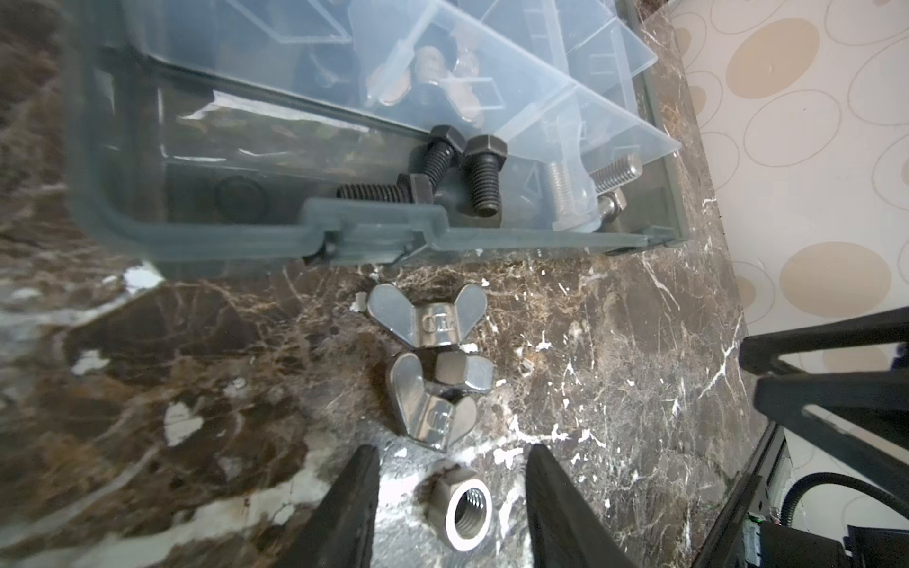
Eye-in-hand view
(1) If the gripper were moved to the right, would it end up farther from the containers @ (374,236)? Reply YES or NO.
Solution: YES
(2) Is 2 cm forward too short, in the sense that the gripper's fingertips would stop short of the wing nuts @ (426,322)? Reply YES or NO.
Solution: YES
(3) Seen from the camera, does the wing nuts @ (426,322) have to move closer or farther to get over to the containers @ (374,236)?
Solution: closer
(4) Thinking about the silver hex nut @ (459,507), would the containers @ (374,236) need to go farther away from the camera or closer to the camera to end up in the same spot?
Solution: farther
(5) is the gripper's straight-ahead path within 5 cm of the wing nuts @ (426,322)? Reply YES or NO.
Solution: YES
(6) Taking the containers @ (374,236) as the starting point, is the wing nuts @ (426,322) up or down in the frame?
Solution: down
